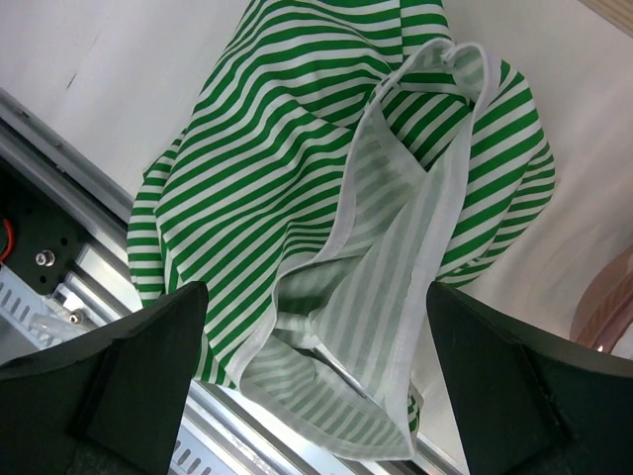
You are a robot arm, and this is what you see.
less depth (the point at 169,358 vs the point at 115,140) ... the point at 169,358
